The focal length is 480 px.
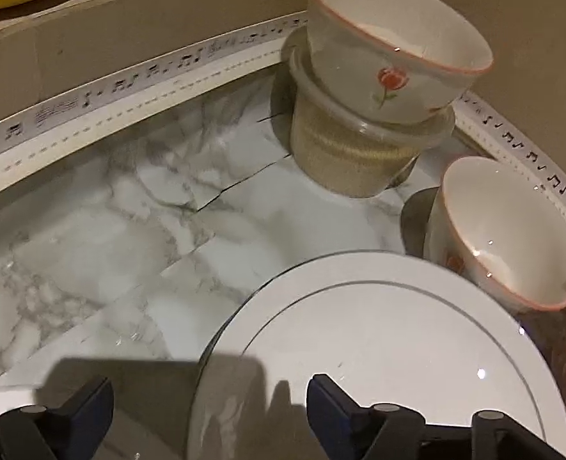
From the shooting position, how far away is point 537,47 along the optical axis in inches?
10.49

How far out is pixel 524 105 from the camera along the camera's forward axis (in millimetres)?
294

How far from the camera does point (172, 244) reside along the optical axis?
0.830ft

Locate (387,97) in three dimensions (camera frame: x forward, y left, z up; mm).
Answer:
(235, -54, 67)

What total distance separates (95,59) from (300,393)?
0.174m

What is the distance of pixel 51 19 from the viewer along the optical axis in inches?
6.57

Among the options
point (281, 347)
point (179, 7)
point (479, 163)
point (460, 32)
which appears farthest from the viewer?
point (479, 163)

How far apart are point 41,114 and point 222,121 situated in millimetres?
132

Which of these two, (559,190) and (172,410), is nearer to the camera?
(172,410)

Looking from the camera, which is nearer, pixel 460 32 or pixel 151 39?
pixel 151 39

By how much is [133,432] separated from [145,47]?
18.2 centimetres

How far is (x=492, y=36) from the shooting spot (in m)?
0.285

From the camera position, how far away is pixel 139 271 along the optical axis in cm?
23.7

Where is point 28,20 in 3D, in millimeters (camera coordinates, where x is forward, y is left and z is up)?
(159, 98, 87)

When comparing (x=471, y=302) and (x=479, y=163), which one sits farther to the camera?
(x=479, y=163)

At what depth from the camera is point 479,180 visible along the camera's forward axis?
0.954 ft

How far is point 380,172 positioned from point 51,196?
0.195m

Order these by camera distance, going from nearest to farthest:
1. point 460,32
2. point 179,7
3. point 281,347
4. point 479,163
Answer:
point 281,347
point 179,7
point 460,32
point 479,163

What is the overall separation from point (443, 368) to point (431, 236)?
8.9 centimetres

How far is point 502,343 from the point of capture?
0.706 feet

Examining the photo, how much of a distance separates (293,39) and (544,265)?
0.737 ft

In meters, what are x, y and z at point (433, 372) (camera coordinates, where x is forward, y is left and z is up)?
(0.211, -0.072, -0.064)

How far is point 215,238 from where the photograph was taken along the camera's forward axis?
0.868ft
